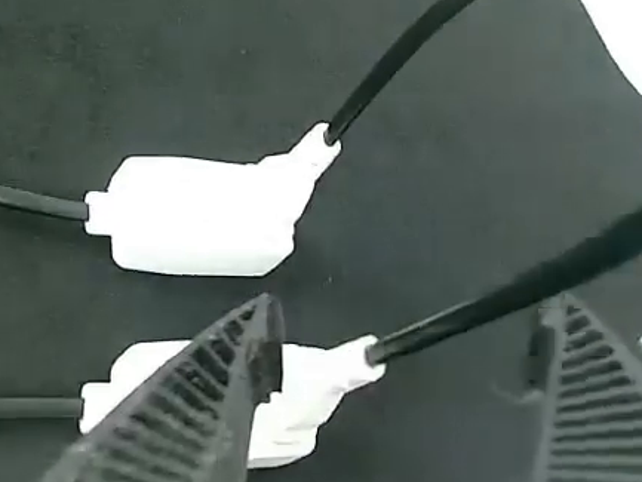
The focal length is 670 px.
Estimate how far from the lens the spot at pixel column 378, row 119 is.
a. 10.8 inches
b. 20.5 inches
a
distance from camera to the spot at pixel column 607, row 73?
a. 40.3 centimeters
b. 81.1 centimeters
a
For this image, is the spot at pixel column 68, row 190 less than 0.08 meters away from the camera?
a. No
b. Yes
a
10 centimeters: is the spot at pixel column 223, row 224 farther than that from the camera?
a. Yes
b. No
a
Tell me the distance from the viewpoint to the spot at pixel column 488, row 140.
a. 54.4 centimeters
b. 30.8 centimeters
b
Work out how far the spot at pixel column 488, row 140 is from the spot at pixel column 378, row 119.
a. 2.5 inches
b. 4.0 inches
a
